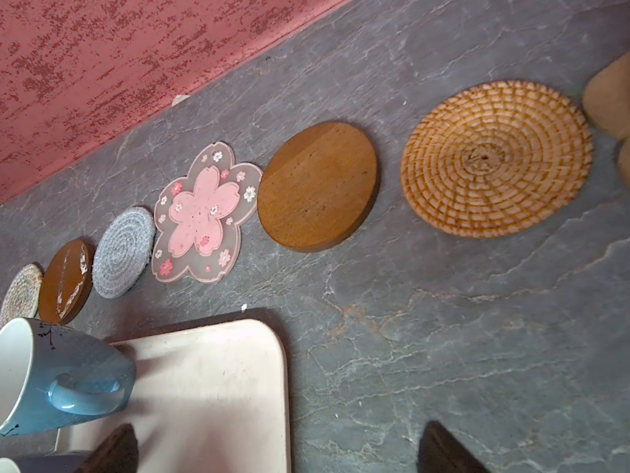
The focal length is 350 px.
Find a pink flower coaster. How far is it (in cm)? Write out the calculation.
Position in the image: (208, 201)
Edges: (177, 279), (229, 147)
Size in the image = √((229 − 177)² + (279 − 147)²) = 142 px
Actual size ≈ 14.3 cm
Depth = focal length × actual size ÷ size in the image = 350 × 14.3 ÷ 142 = 35.2 cm
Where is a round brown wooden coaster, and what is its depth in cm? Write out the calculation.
Position in the image: (318, 188)
Edges: (282, 245), (356, 128)
Size in the image = √((356 − 282)² + (245 − 128)²) = 138 px
Actual size ≈ 10.8 cm
Depth = focal length × actual size ÷ size in the image = 350 × 10.8 ÷ 138 = 27.4 cm
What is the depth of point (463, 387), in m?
0.201
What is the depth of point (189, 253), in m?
0.357
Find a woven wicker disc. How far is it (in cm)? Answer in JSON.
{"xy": [497, 156], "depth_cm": 22.7}
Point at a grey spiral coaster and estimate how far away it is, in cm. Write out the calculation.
Position in the image: (119, 261)
Edges: (101, 296), (145, 209)
Size in the image = √((145 − 101)² + (296 − 209)²) = 97 px
Actual size ≈ 11.0 cm
Depth = focal length × actual size ÷ size in the image = 350 × 11.0 ÷ 97 = 39.7 cm
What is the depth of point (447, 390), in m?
0.205
